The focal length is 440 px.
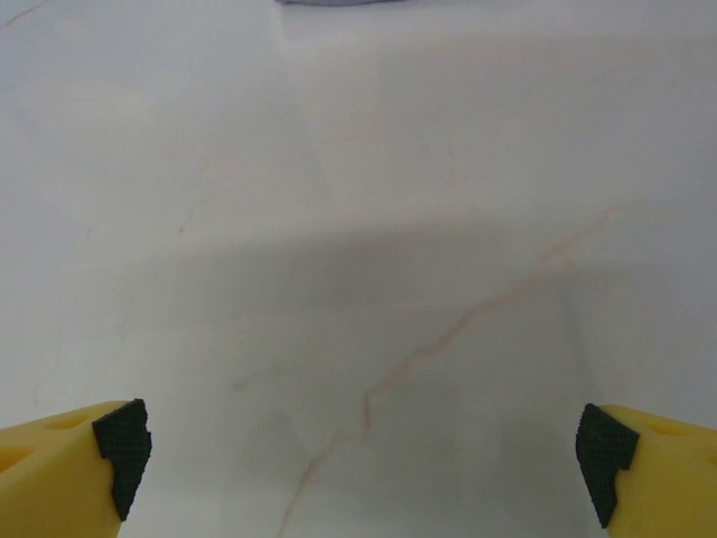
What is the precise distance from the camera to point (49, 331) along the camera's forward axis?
15.3 centimetres

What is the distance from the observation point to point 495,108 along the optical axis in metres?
0.162

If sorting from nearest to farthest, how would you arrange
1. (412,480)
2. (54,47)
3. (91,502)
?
1. (91,502)
2. (412,480)
3. (54,47)

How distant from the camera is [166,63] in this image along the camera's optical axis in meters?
0.187

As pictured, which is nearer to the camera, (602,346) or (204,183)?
(602,346)

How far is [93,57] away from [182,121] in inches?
2.38

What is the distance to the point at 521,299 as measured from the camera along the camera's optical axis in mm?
139

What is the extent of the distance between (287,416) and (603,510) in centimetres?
8.6

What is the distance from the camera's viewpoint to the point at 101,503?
80 mm

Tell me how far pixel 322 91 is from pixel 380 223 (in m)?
0.062

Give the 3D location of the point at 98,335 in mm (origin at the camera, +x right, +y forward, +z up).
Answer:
(-89, 151, -23)

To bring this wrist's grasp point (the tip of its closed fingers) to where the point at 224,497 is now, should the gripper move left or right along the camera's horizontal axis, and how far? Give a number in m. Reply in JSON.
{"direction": "left", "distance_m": 0.041}

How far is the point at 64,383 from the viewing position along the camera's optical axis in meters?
0.147

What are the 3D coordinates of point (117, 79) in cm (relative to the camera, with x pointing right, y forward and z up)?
(-10.3, 18.8, 8.2)

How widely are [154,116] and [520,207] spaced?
0.148 metres

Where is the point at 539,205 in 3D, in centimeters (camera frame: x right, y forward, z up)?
(6.2, 14.8, 2.1)

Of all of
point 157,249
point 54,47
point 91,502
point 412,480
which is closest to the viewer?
point 91,502

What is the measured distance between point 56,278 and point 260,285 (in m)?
0.078

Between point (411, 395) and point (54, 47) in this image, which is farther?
point (54, 47)

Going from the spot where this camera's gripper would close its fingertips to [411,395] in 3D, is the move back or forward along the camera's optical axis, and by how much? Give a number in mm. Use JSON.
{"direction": "forward", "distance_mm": 40}

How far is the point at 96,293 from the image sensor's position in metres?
0.156

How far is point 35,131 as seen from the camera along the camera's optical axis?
0.184 m

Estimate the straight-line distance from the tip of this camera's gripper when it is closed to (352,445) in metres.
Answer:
0.042

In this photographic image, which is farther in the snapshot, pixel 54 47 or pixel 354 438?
pixel 54 47

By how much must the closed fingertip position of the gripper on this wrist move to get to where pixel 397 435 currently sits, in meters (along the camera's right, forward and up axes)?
(0.011, 0.036, -0.016)

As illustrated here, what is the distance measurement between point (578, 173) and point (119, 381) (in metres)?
0.170

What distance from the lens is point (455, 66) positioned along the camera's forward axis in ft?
0.557
